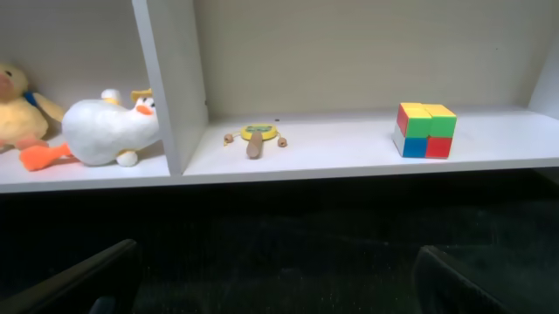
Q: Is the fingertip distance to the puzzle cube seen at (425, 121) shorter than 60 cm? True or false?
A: True.
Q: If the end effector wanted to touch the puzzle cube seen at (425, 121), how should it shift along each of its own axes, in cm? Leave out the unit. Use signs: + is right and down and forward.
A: 15.2, 3.3, 21.4
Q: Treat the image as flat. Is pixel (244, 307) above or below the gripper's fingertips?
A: Below.
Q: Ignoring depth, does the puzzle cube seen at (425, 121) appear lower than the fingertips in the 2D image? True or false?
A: False.
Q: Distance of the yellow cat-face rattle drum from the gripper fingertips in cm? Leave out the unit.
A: 29.6
